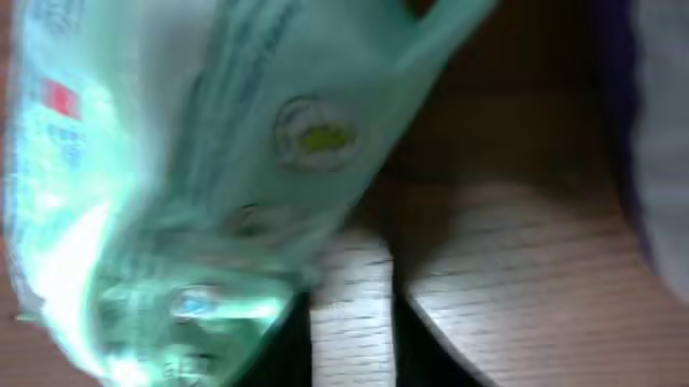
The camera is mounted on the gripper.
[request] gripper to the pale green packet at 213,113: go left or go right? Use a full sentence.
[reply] To line up with the pale green packet at 213,113, the gripper must shift left.
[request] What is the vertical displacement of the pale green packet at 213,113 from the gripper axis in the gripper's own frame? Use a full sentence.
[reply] In the wrist view, the vertical jog that puts the tool tip in line with the pale green packet at 213,113 is 5.7 centimeters up.
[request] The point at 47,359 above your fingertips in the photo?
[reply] No.
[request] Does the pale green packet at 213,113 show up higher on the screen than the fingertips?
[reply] Yes.
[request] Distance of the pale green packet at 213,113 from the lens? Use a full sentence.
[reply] The pale green packet at 213,113 is at a depth of 6.7 centimeters.
